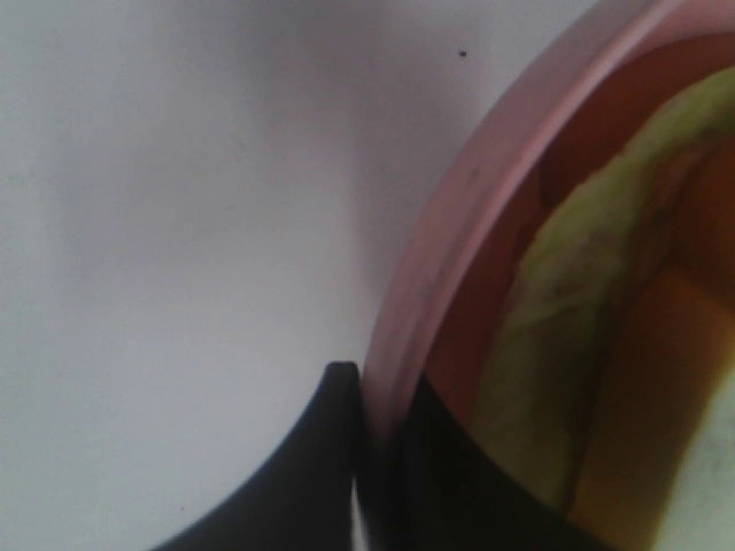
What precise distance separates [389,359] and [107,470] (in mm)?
161

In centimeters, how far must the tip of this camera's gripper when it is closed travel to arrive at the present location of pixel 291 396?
11.8

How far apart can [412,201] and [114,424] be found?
136 millimetres

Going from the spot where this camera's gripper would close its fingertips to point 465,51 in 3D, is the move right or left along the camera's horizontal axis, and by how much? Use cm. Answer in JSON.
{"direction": "right", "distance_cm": 3.7}

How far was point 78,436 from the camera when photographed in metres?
0.20

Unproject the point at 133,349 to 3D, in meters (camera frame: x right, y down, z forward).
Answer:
(-0.080, 0.032, 0.199)

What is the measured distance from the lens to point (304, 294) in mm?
220

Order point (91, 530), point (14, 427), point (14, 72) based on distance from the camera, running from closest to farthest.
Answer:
1. point (14, 72)
2. point (14, 427)
3. point (91, 530)

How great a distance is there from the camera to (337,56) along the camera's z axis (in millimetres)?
199

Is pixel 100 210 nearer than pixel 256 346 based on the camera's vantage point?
Yes

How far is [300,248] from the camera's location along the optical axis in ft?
0.70

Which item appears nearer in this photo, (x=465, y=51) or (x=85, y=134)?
(x=85, y=134)

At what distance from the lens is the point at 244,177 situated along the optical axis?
7.76 inches

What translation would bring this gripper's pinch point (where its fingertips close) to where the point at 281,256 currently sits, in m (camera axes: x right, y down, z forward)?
(-0.032, -0.031, 0.091)

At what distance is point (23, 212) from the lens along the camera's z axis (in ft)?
0.57

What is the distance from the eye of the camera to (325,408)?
95mm

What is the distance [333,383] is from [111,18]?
130 mm

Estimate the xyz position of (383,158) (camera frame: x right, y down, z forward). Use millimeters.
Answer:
(6, -36, 218)

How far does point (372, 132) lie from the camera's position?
0.21 meters

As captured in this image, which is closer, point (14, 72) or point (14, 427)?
point (14, 72)

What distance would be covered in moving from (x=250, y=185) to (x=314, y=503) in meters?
0.14

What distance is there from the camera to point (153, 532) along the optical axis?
0.22m

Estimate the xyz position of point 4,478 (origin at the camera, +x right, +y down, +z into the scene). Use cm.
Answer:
(-12.1, 7.4, 19.3)

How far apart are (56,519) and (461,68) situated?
0.22m

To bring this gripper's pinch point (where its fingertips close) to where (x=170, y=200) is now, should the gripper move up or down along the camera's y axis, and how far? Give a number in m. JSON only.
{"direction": "up", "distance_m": 0.049}

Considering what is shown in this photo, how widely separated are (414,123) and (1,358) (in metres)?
0.16

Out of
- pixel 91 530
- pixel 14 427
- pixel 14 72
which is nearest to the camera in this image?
pixel 14 72
